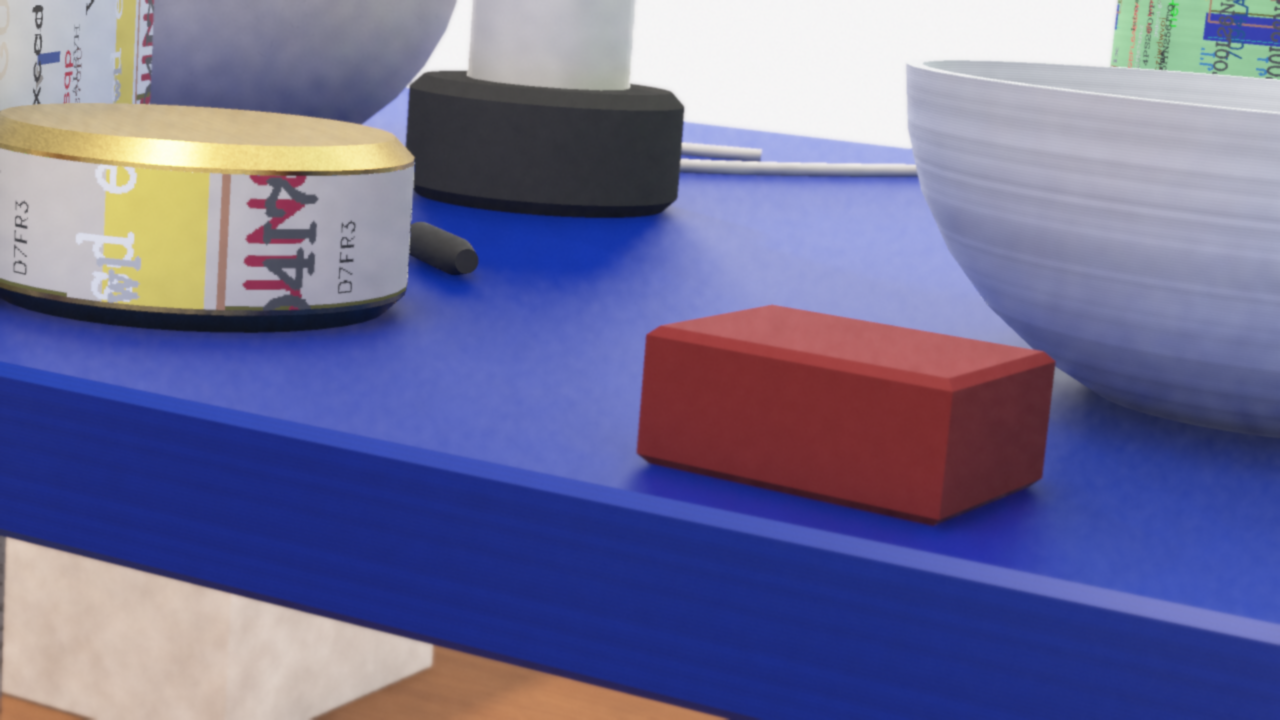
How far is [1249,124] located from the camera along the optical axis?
13.94 inches

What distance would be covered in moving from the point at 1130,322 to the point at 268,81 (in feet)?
1.33

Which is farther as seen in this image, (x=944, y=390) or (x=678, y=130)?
(x=678, y=130)

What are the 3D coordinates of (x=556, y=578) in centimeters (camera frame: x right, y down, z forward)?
(-1.2, 3.2, 32.9)

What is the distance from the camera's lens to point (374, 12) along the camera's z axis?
726 millimetres

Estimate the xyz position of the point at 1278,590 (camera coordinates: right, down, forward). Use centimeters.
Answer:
(8.4, 3.0, 29.8)

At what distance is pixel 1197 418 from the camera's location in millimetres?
402

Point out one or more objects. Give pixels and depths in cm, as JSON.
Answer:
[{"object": "block", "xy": [846, 410], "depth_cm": 32.1}, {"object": "can", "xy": [201, 217], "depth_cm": 41.0}]

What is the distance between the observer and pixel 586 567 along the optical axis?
326mm

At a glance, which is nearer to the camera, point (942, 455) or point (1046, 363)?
point (942, 455)

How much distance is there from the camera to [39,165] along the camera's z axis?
0.41 meters

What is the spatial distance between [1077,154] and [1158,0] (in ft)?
0.72

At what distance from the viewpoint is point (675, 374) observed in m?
0.34

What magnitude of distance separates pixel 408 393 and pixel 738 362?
0.238ft

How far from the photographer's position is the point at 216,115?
46.9 cm

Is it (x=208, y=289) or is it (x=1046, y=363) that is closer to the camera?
(x=1046, y=363)

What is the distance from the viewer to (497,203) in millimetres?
632

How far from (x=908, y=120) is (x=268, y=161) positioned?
0.12 metres
